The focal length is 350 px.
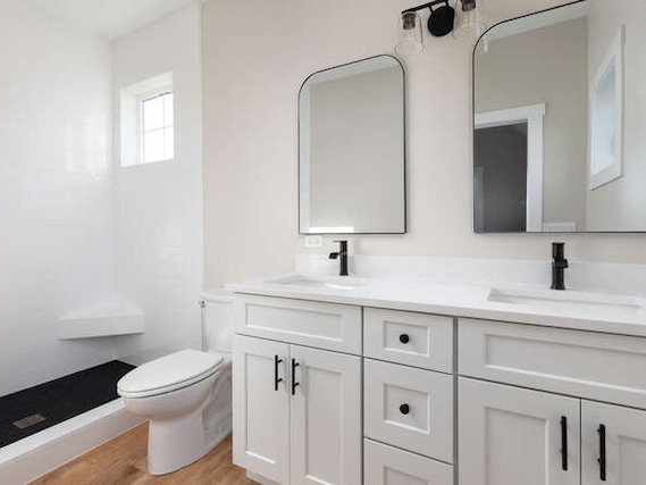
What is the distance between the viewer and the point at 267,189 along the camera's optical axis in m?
2.08

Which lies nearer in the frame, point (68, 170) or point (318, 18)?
point (318, 18)

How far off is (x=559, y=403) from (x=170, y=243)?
2.34 m

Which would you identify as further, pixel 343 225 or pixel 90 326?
pixel 90 326

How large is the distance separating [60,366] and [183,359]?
4.49ft

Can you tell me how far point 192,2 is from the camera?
232cm

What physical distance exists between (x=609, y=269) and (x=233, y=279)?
1.89 m

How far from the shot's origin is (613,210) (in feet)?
4.08

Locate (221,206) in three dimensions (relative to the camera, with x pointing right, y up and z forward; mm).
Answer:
(-639, 231, 2244)

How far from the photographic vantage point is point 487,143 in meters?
1.46

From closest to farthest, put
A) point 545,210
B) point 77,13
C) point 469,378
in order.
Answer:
point 469,378 < point 545,210 < point 77,13

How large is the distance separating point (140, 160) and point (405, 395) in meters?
2.70

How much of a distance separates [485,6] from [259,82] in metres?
1.24

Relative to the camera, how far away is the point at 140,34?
2633mm

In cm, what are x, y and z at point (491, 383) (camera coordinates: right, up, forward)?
(49, -41, 99)

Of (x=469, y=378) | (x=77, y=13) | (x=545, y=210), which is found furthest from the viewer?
(x=77, y=13)

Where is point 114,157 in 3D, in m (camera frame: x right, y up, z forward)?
(-1.65, 0.67, 2.83)

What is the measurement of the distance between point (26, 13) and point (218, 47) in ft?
4.22

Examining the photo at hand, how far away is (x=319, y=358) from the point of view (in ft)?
4.27

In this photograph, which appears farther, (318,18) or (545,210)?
(318,18)

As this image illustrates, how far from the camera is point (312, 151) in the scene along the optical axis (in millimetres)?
1916

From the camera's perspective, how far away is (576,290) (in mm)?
1287

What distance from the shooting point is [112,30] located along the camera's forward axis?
265cm
